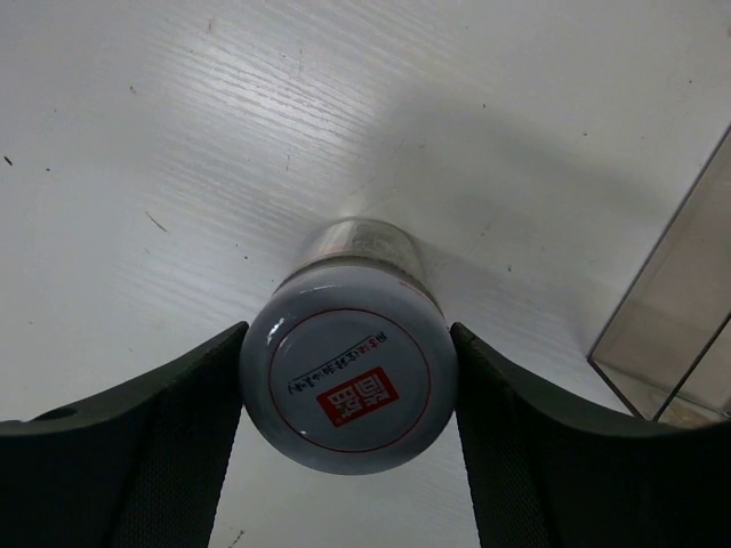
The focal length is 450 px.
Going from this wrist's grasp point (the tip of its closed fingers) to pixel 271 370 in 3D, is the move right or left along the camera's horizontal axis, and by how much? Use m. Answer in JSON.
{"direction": "left", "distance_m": 0.019}

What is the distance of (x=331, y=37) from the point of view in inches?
7.26

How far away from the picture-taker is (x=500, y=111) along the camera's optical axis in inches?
7.48

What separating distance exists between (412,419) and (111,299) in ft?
0.569

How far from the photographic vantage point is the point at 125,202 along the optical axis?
0.207 m

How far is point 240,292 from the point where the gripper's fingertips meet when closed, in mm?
87

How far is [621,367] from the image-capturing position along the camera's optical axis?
21.8cm

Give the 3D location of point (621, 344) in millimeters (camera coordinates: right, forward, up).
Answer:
(125, 216, -32)

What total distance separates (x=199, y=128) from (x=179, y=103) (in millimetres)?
13

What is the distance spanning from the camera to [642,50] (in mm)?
181

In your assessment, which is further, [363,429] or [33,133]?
[33,133]

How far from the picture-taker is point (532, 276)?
209 millimetres

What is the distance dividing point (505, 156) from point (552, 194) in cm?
2.7

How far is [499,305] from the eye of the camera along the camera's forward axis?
21.4cm

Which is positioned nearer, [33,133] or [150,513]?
[150,513]

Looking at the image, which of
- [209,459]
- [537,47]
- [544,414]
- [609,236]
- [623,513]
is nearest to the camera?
[623,513]

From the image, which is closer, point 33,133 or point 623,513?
point 623,513

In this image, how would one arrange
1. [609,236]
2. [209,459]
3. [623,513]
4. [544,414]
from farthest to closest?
1. [609,236]
2. [209,459]
3. [544,414]
4. [623,513]

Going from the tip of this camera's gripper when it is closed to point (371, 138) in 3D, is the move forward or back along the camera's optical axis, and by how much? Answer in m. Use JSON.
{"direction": "forward", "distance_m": 0.046}

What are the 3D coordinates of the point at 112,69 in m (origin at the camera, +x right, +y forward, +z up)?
(-0.109, 0.191, 0.090)

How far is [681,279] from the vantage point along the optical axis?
20.7 cm

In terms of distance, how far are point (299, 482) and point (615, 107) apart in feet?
0.788

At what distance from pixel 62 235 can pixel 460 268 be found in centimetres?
19.1

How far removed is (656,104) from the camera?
18.7 centimetres

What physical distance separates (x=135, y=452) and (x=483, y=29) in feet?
0.623

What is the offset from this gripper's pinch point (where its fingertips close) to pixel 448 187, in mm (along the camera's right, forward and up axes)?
(43, 50, 57)

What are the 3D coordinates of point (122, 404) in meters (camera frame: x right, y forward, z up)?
(-0.044, 0.080, -0.023)
